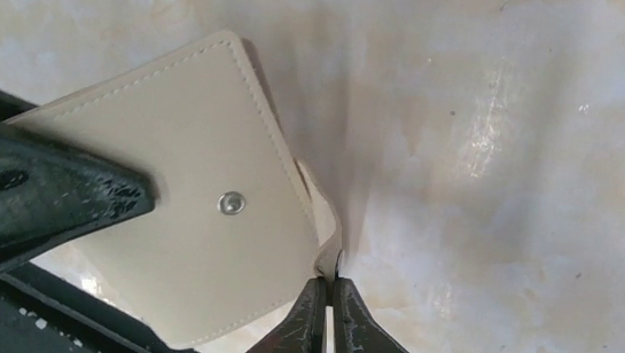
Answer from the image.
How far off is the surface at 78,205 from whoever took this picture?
15.1 centimeters
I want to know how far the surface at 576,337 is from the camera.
16.3 centimeters
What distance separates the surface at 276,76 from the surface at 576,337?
15.0 centimeters
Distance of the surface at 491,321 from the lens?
17.7 centimeters
